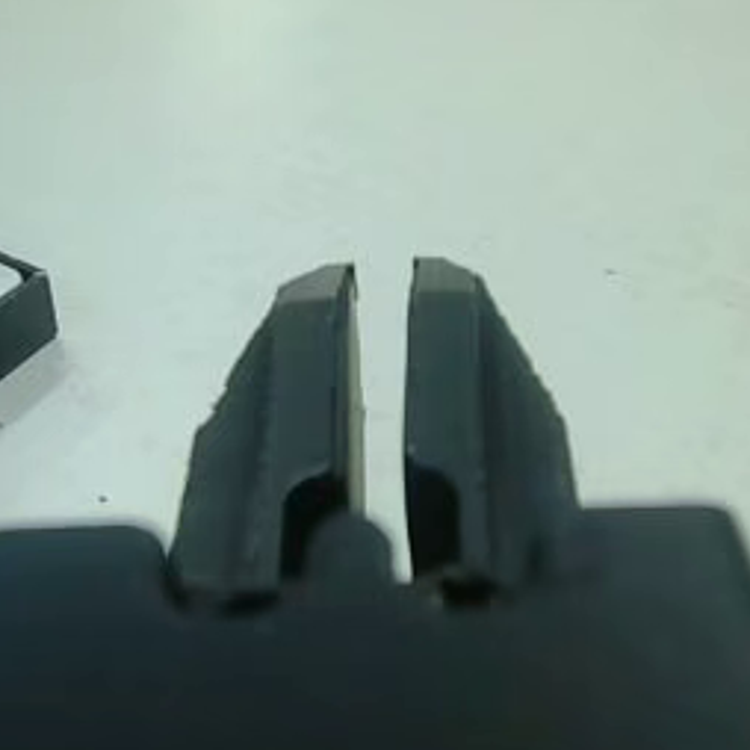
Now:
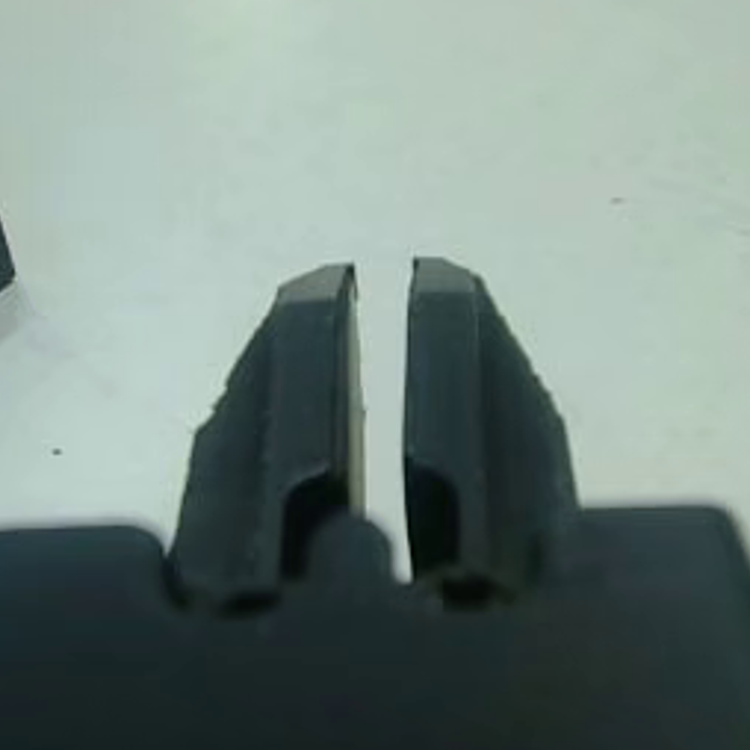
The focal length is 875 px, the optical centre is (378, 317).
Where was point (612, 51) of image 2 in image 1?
[604, 129]
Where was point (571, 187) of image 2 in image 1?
[570, 257]
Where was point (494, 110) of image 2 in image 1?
[496, 183]
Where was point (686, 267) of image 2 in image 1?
[678, 334]
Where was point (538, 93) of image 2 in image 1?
[537, 167]
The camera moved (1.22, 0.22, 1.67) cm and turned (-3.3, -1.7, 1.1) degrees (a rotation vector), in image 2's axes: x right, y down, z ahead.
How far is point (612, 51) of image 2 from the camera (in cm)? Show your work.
Same point in image 1: (604, 129)
Lens distortion: small
With the camera's turn undone = (604, 129) rotated by (3.3, 1.7, -1.1) degrees = (631, 69)
Parallax in x = 631 − 612 = 19 px
Pixels from centre = 631 − 378 = 253 px
Depth = (focal length × move right − pixels from centre × move ahead) / parallax = (875 × 1.22 − 253 × 1.67) / 19 = (1067.5 − 422.51) / 19 = 644.99 / 19 = 33.9 cm
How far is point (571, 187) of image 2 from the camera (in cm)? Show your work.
Same point in image 1: (570, 257)
Lens distortion: small
With the camera's turn undone = (570, 257) rotated by (3.3, 1.7, -1.1) degrees = (597, 202)
Parallax in x = 597 − 571 = 26 px
Pixels from centre = 597 − 378 = 219 px
Depth = (focal length × move right − pixels from centre × move ahead) / parallax = (875 × 1.22 − 219 × 1.67) / 26 = (1067.5 − 365.73) / 26 = 701.77 / 26 = 27.0 cm
